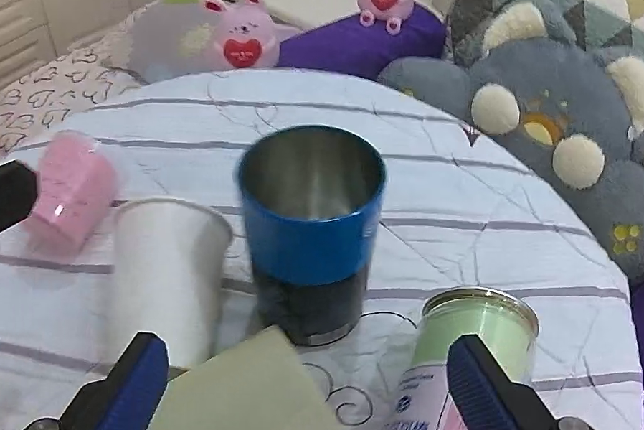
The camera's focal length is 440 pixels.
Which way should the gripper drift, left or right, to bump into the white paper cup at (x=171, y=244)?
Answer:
Left.
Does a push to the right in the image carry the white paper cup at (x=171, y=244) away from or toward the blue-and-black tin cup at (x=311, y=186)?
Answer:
Toward.
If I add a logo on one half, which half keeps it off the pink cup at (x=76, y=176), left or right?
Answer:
Right.
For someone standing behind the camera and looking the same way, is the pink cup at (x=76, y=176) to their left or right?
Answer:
Left.
